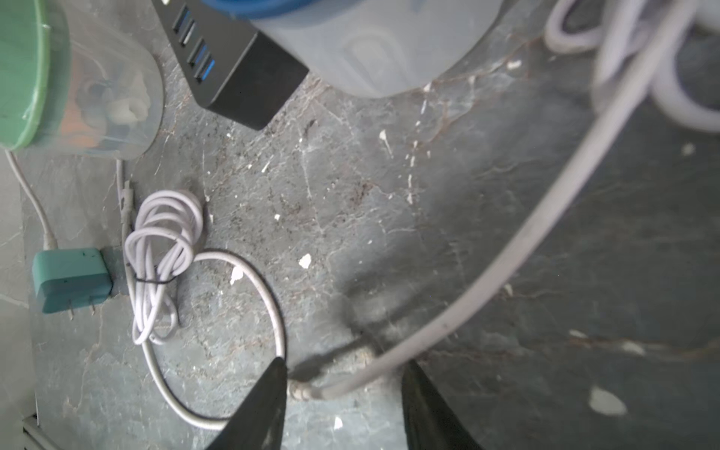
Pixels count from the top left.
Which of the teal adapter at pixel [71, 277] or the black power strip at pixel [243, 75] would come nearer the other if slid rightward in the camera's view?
the teal adapter
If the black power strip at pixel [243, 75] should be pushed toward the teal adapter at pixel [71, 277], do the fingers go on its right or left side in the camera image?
right
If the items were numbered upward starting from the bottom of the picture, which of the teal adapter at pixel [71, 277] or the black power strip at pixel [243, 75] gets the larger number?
the black power strip
